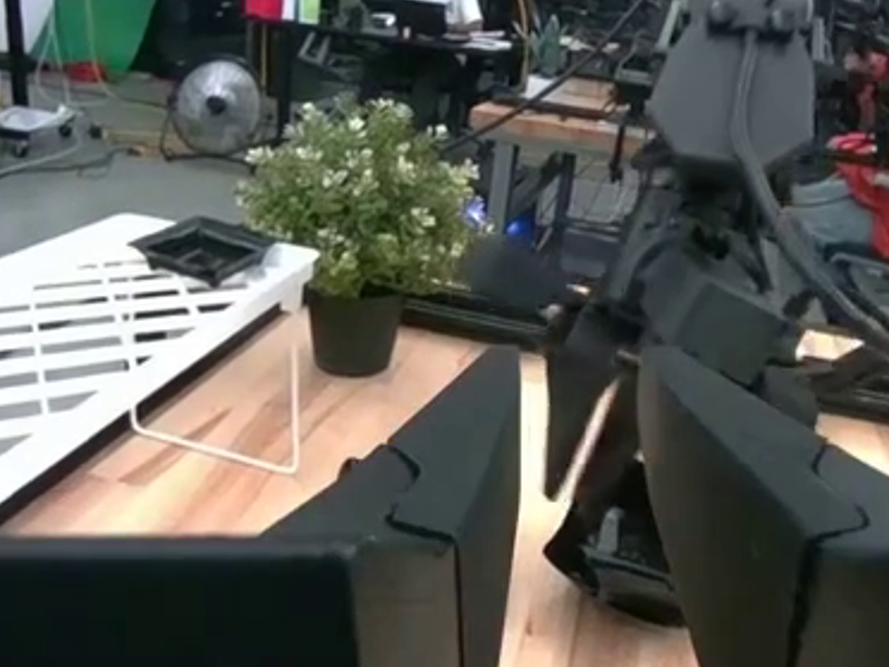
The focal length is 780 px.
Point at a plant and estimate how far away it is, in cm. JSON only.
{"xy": [357, 194], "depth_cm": 53.0}
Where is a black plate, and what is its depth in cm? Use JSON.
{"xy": [204, 247], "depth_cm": 43.3}
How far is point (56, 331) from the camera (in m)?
0.347
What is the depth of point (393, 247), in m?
0.541
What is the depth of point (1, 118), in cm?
333.2
